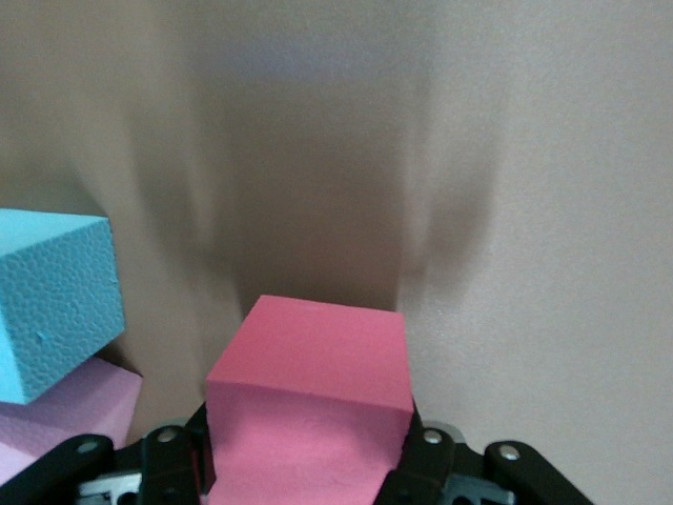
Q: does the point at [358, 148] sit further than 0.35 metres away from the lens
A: no
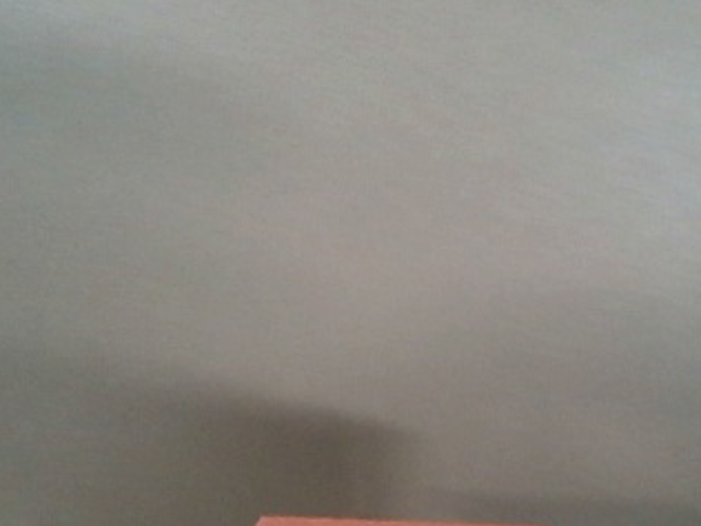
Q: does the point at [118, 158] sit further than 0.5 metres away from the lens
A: no
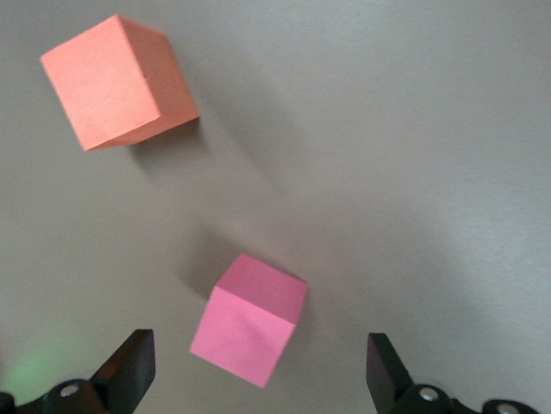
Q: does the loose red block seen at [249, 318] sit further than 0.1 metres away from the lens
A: yes
